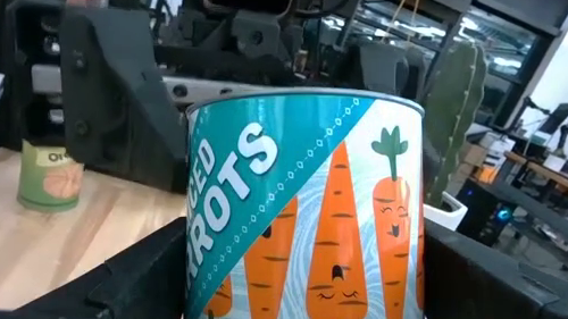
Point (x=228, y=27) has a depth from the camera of 0.168 m.
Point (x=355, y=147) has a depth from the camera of 0.074 m.
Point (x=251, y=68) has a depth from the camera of 0.168 m.
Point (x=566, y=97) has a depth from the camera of 4.427 m.
